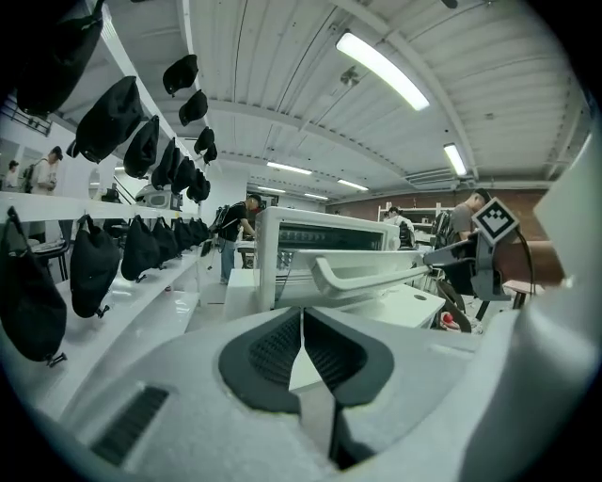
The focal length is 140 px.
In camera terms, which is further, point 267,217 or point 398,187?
point 398,187

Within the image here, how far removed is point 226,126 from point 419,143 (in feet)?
12.776

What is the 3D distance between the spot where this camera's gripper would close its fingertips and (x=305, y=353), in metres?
0.201

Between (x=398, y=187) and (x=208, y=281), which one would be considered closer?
(x=208, y=281)

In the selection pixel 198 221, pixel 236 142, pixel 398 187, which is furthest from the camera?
pixel 398 187

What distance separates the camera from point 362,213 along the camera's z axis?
492.6 centimetres

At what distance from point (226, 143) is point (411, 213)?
549.8 cm

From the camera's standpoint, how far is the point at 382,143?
243.0cm

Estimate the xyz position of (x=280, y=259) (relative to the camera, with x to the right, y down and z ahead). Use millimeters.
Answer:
(-43, 45, 301)

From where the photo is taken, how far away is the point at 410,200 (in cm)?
383.0

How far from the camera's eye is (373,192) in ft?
15.201

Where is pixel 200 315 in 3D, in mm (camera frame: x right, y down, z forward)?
(-1024, 793, 1174)

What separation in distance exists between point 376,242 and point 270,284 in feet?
1.100

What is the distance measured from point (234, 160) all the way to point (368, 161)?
3.635m

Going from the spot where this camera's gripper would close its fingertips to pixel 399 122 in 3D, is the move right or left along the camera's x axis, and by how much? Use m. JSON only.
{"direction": "right", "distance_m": 1.646}

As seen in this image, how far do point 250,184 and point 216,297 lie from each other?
12.450ft

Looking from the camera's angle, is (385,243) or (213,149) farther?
(213,149)

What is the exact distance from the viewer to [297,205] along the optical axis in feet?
16.796

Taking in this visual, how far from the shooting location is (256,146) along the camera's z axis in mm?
3101

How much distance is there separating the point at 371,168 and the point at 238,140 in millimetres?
3566

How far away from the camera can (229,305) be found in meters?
0.361

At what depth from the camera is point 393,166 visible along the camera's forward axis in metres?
3.187

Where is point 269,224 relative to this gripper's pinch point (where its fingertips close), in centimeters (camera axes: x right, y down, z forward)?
(-6.7, -8.0, 15.2)

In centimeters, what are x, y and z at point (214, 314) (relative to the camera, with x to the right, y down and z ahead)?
(-90.3, 80.4, 125.7)

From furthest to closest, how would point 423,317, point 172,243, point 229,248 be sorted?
point 229,248 → point 172,243 → point 423,317

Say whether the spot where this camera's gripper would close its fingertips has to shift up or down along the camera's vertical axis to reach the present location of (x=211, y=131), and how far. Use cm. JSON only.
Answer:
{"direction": "up", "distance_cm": 98.4}

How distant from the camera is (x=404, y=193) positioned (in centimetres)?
396.1
